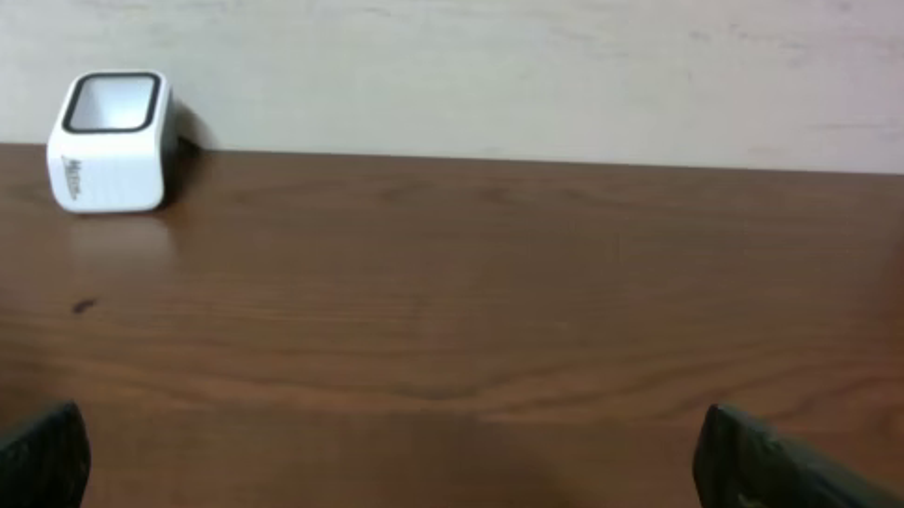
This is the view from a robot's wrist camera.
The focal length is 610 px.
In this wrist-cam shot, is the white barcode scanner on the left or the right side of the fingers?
left

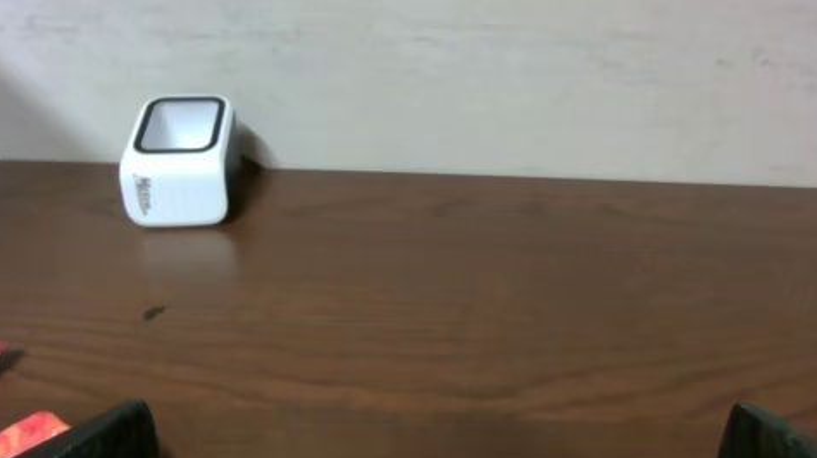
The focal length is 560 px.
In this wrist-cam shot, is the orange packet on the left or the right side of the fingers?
left

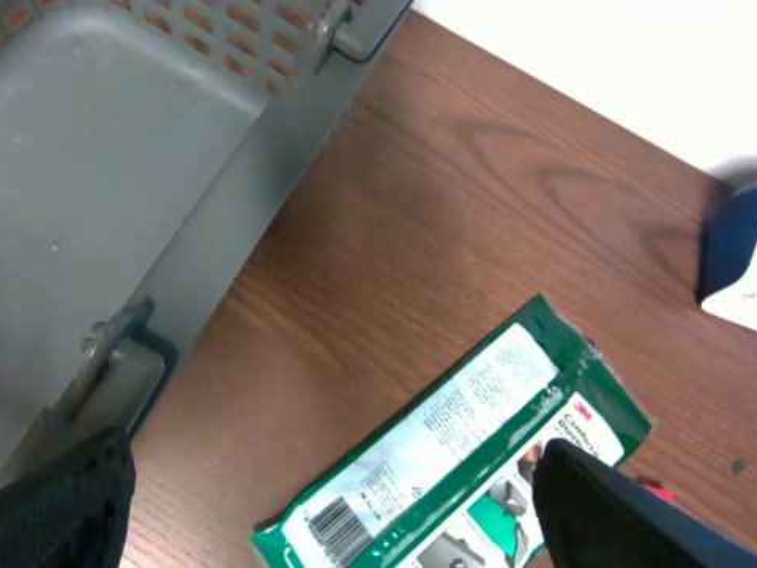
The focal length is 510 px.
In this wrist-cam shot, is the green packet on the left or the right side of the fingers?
right

